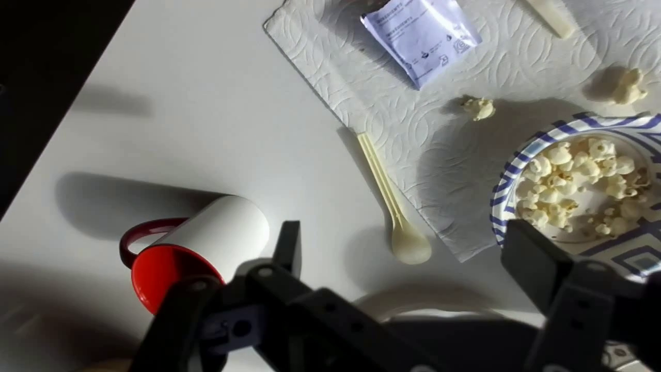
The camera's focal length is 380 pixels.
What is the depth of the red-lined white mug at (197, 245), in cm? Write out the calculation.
Real size ~ 13.2 cm
Opposite edges: (131, 275), (264, 216)
Apparent size = sqrt((264 - 131)**2 + (275 - 216)**2) = 145 px
Depth = focal length * real size / apparent size = 380 * 13.2 / 145 = 34.6 cm
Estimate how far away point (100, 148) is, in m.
0.410
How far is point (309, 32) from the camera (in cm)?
31.4
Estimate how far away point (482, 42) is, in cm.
29.0
